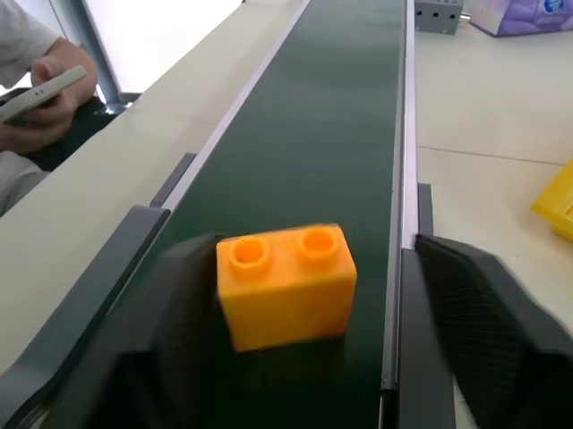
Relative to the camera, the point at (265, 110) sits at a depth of 7.1 in.
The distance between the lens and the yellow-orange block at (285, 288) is 3.2 in.
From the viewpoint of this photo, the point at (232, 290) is 3.2 in away.
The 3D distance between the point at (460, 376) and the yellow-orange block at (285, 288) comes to 1.8 in.
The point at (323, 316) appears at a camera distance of 3.5 in.
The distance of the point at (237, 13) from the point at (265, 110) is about 16.8 in.
